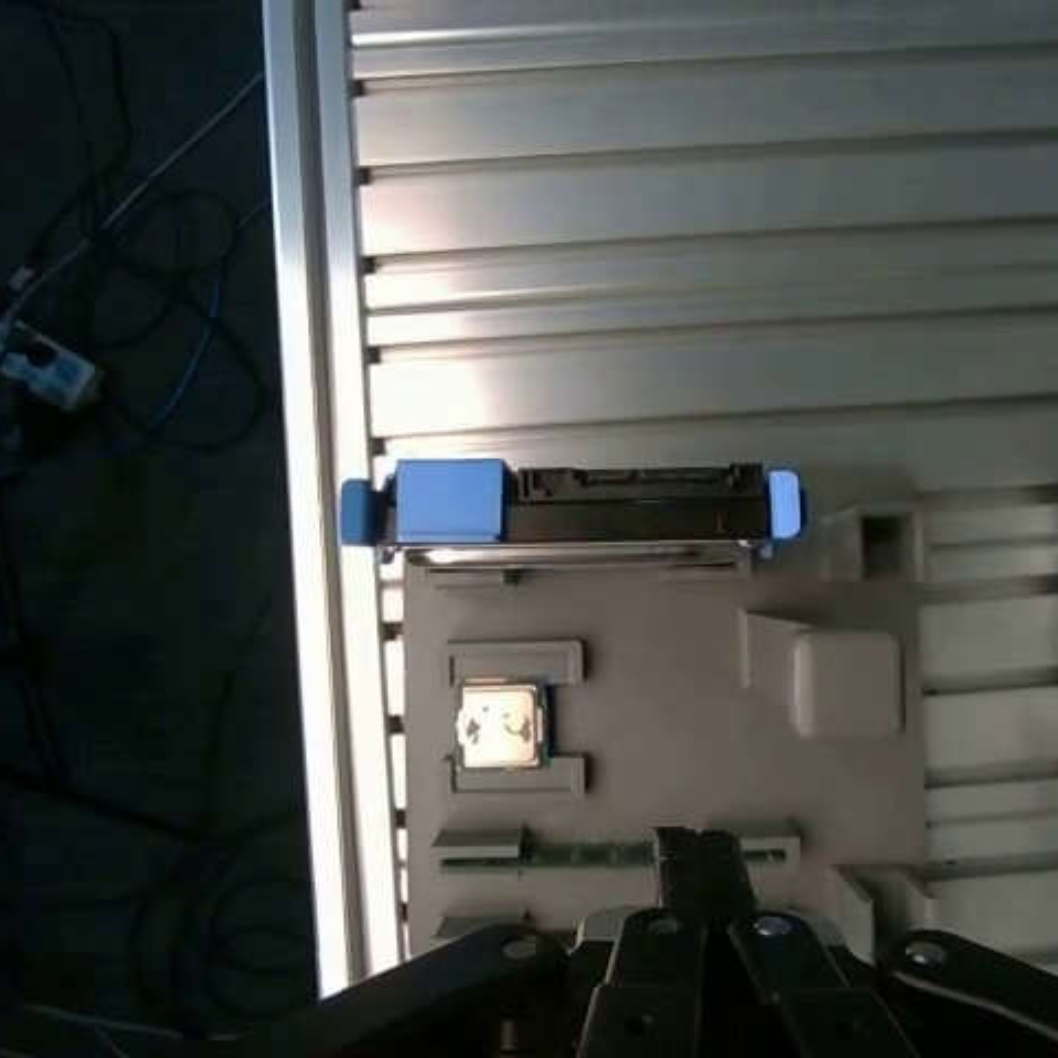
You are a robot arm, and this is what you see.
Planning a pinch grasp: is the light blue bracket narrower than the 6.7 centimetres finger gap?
Yes
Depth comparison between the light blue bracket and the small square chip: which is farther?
small square chip
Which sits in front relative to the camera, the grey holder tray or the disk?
disk
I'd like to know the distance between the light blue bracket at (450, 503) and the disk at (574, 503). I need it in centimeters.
3.1
